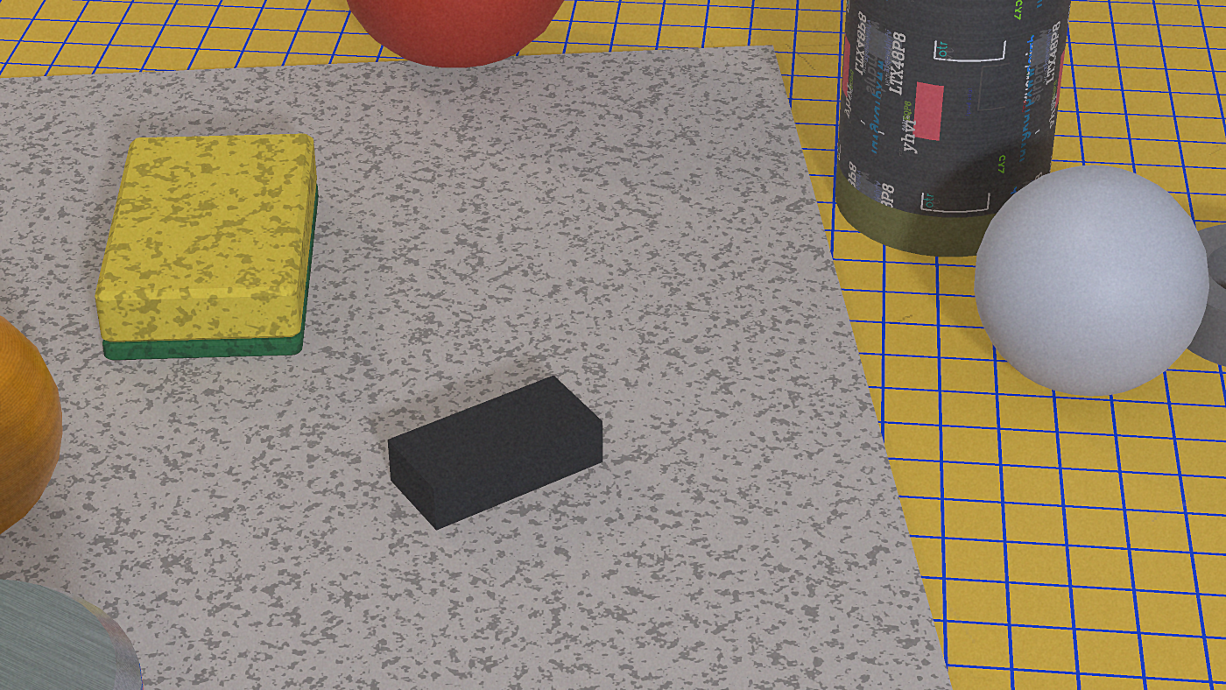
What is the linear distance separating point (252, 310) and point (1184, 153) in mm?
324

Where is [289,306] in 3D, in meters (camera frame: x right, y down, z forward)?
(-0.095, -0.011, 0.708)

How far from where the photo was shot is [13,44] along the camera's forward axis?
2.887ft

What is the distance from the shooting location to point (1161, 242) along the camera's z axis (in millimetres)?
666

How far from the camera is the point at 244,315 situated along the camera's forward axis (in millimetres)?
709

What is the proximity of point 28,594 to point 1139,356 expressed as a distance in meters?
0.34

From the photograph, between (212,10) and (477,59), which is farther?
(212,10)

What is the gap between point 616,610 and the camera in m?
0.63

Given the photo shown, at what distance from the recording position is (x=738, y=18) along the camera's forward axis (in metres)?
0.89

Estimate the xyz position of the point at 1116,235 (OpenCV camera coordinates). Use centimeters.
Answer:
(13.9, -3.0, 66.3)

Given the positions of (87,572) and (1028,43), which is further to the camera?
(1028,43)

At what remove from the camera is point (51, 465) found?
63.7 cm

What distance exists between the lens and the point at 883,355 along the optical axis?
28.41 inches

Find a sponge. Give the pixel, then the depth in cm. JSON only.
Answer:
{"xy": [210, 248], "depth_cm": 72.2}

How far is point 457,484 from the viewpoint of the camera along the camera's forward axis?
0.65 meters

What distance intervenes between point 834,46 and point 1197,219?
0.16m

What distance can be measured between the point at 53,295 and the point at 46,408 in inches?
4.77

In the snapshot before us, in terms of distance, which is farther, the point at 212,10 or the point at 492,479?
the point at 212,10
